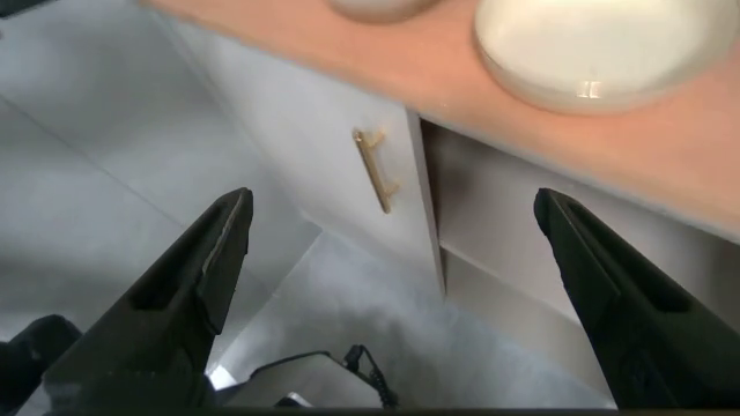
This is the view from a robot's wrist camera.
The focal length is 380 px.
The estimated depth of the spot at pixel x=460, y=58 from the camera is thirty-one centimetres.
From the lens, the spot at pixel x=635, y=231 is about fifty-four centimetres away.
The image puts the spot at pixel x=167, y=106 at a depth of fifty-seven centimetres.
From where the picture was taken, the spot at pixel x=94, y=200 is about fifty-five centimetres away.
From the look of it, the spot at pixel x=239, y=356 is one hundred ten centimetres from the camera.
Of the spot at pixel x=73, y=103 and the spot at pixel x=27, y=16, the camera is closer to the spot at pixel x=27, y=16.
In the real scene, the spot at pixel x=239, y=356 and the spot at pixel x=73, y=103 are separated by eighty-four centimetres, point to point.
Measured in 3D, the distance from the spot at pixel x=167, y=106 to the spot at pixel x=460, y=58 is forty-six centimetres.
